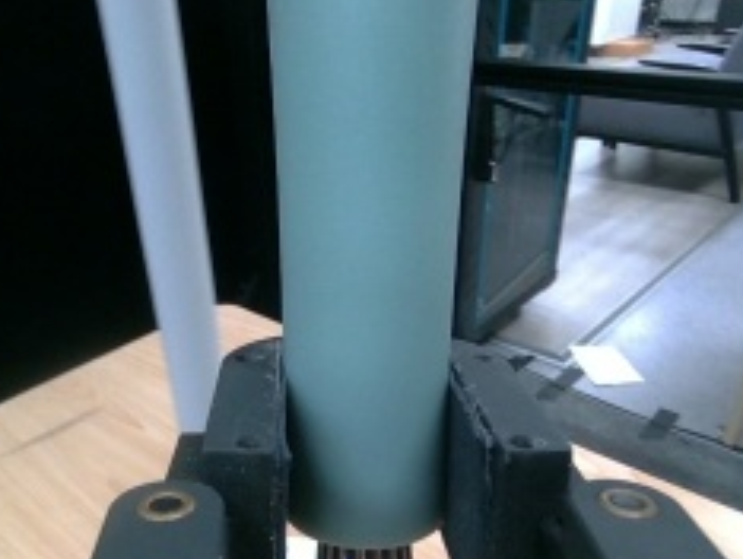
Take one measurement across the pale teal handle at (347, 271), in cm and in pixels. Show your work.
Real size ≈ 2.2 cm
Endpoints: (284, 271), (452, 271)
Apparent size = 452 - 284 = 168 px
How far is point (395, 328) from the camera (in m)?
0.087
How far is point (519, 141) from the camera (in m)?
1.653
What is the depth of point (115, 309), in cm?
141.8
